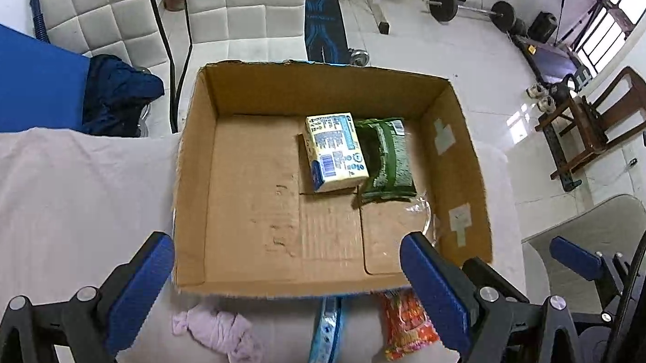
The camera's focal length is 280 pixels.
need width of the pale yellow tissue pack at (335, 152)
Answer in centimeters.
~6.8 centimeters
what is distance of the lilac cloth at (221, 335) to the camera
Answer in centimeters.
~27.4 centimeters
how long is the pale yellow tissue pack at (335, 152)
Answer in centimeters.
~9.8 centimeters
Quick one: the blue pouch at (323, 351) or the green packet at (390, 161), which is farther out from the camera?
The green packet
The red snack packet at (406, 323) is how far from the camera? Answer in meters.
~0.266 meters
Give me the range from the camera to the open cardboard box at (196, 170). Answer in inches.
~11.9 inches
